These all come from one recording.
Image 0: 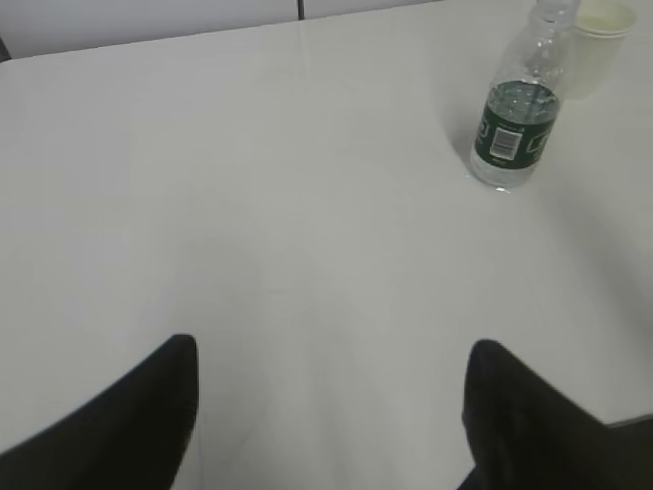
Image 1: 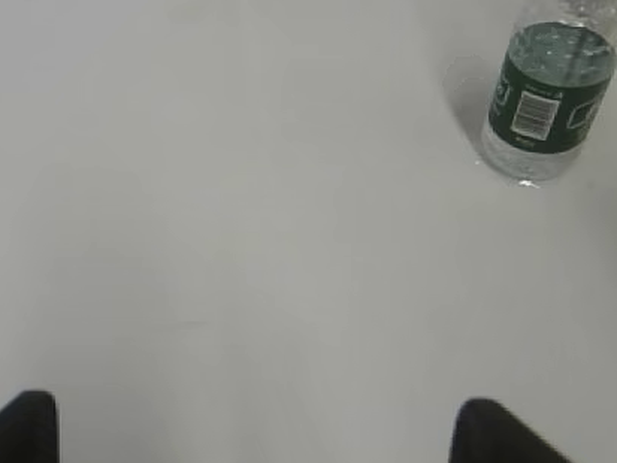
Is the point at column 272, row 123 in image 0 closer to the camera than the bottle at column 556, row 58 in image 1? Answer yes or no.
No.
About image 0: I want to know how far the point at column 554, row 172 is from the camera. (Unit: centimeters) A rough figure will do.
Approximately 49 centimeters.
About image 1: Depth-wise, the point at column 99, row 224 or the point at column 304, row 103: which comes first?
The point at column 99, row 224.
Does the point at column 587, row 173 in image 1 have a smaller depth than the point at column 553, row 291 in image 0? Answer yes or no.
No.
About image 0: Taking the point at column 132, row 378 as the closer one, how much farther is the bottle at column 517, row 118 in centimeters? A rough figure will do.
Approximately 33 centimeters.
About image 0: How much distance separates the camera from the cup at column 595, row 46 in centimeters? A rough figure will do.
Approximately 52 centimeters.
